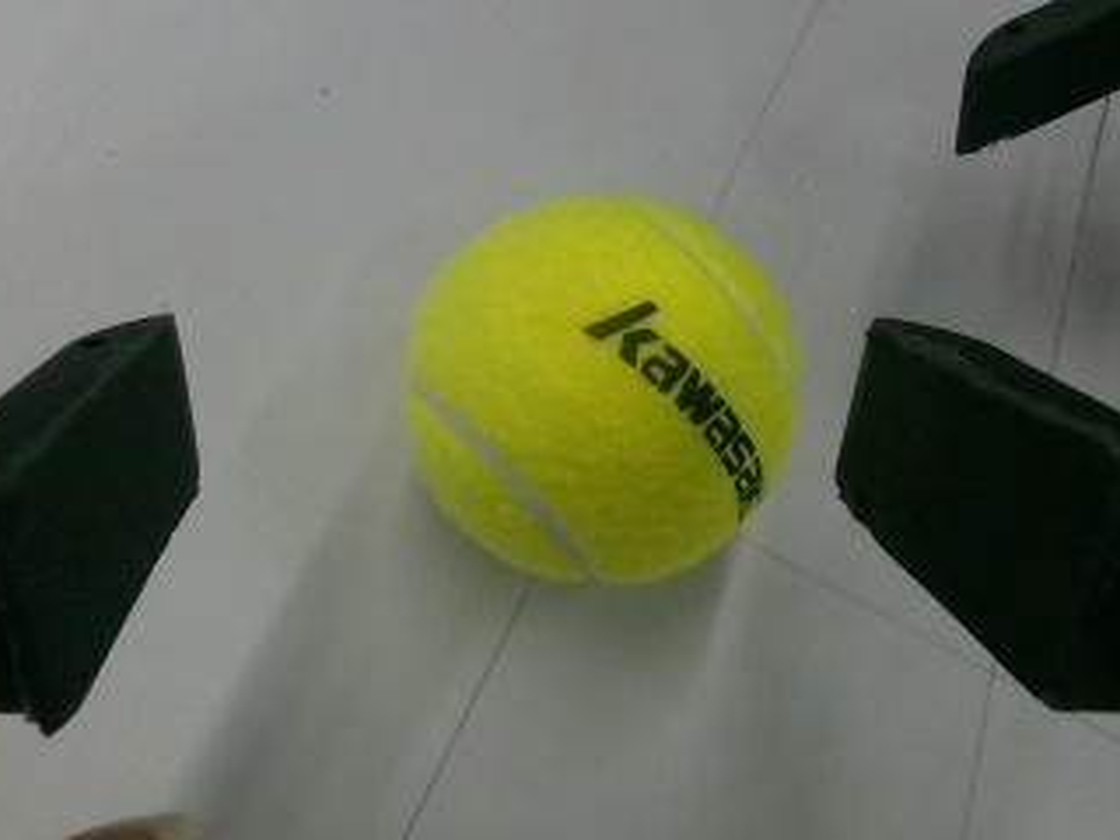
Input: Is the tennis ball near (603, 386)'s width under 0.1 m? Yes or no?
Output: Yes
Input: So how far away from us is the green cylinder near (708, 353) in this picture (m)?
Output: I don't see the green cylinder anywhere in the frame.
